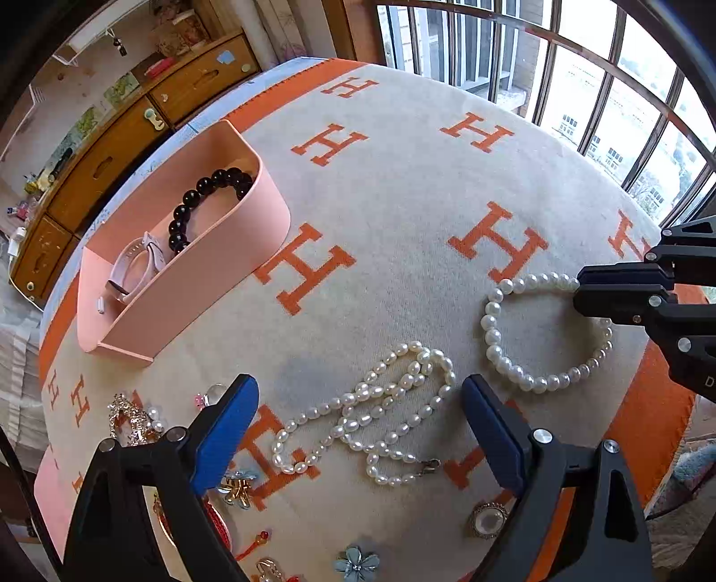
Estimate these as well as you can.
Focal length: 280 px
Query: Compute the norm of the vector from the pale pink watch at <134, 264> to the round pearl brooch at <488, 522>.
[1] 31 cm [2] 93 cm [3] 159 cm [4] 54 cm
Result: 1
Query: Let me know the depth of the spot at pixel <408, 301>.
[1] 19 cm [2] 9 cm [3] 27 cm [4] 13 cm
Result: 4
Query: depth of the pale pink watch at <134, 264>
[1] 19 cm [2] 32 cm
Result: 1
